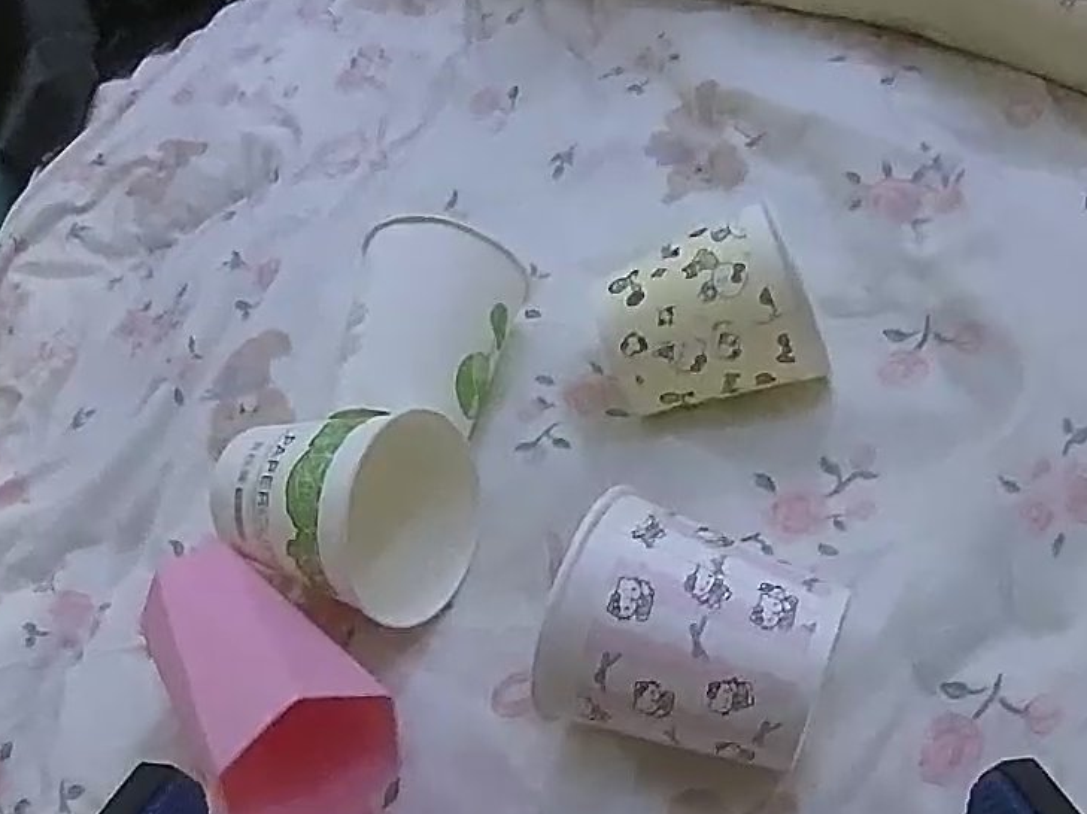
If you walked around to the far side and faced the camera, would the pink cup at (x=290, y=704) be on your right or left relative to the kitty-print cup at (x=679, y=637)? Right
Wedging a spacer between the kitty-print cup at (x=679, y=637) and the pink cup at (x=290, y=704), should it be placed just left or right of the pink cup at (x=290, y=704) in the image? Right
